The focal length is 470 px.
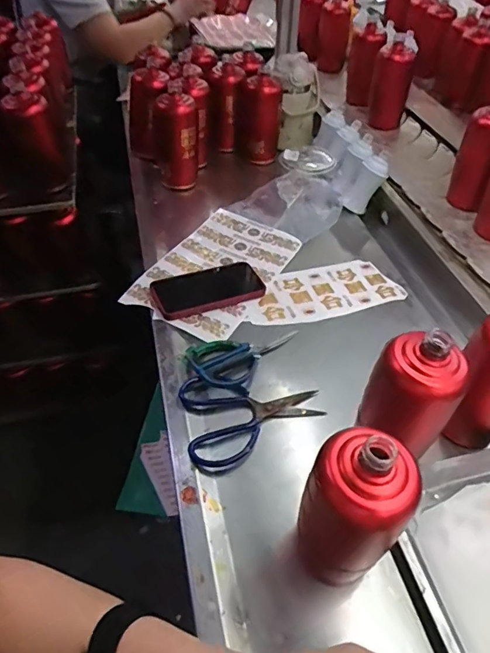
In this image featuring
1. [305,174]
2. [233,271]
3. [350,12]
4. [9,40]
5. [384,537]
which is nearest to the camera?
[384,537]

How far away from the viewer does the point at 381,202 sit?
0.925 meters

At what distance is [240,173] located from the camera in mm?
1082

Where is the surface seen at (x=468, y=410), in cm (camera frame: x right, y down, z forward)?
(25.0, 9.4, 52.3)

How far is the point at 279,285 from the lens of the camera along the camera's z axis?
751 millimetres

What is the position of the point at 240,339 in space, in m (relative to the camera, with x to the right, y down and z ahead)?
(-0.006, 0.019, 0.662)

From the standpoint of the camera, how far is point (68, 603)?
337mm

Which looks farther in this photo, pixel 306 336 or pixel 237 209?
pixel 237 209

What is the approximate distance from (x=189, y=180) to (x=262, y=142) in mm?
196

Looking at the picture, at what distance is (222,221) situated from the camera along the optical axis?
86.6 centimetres

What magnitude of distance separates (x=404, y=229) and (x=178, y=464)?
60.7 cm

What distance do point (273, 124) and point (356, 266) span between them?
1.352 feet

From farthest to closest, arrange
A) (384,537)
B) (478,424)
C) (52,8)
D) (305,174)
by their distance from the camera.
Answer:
(52,8) → (305,174) → (478,424) → (384,537)

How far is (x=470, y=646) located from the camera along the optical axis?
16.23 inches

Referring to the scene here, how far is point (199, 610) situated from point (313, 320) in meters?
0.410

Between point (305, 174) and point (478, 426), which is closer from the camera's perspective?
point (478, 426)

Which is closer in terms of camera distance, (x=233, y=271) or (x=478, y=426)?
(x=478, y=426)

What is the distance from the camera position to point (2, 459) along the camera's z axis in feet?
4.217

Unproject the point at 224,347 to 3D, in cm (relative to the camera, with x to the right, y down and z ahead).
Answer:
(-2.8, 2.8, 63.9)

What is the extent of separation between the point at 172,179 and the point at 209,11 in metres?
0.872

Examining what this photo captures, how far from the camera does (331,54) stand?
153.3 cm

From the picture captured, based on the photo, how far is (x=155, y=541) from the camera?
1.148 meters

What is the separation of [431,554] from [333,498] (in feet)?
0.588
